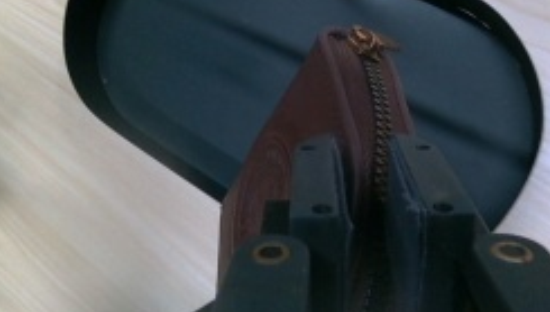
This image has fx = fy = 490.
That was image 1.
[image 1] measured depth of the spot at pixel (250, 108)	0.294 m
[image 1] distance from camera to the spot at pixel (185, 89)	0.315 m
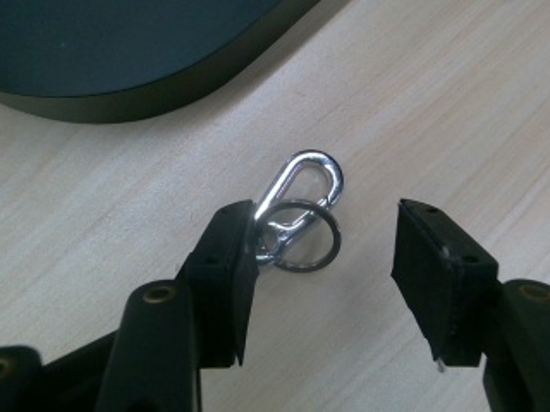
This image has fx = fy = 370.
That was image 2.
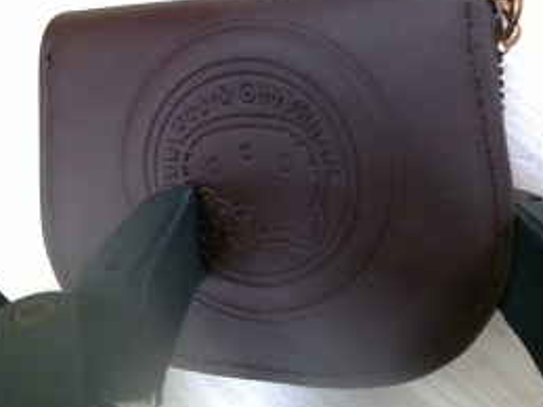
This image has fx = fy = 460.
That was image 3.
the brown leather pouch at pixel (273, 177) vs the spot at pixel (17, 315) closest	the spot at pixel (17, 315)
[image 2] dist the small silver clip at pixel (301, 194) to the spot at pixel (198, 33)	0.072 m
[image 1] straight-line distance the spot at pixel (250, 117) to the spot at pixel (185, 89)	0.051 m
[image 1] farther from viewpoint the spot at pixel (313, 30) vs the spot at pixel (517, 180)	the spot at pixel (313, 30)
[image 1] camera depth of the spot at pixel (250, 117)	0.293 m
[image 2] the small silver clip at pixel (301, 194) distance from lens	0.141 m
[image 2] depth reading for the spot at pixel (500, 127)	0.150 m
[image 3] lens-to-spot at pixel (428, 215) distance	0.088 m
